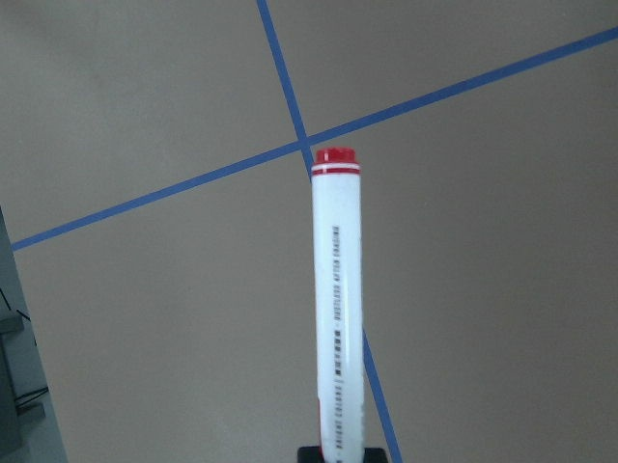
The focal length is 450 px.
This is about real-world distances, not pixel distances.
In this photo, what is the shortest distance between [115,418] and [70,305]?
5.74 inches

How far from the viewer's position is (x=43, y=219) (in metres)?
0.547

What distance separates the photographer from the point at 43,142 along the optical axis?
0.543 metres

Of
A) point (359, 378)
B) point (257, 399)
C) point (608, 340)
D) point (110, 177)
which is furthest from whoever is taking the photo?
point (110, 177)

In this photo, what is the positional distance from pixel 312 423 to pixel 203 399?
0.127m

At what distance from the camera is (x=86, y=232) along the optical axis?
0.533 meters

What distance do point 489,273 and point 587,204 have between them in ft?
0.345

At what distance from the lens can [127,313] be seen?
0.523 m

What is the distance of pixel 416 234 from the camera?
442mm

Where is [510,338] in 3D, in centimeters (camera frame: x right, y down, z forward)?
(19.0, 9.9, 42.4)

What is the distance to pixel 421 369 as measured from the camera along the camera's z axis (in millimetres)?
444

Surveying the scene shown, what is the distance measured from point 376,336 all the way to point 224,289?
17.1 centimetres

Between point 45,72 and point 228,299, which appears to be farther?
point 45,72

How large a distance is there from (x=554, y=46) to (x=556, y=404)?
1.083 ft

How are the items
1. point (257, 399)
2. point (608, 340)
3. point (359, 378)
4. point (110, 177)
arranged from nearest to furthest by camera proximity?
1. point (359, 378)
2. point (608, 340)
3. point (257, 399)
4. point (110, 177)

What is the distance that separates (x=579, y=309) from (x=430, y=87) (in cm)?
24.9

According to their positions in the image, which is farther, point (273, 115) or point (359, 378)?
point (273, 115)

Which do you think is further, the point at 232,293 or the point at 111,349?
the point at 111,349

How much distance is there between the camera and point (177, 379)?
0.510m

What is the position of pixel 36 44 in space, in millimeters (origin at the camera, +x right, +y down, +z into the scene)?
(-331, -229, 541)

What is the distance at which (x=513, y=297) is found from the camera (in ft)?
1.385

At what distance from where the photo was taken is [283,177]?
472 millimetres

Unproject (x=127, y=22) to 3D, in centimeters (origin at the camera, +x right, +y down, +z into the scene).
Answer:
(-20.7, -24.1, 51.0)
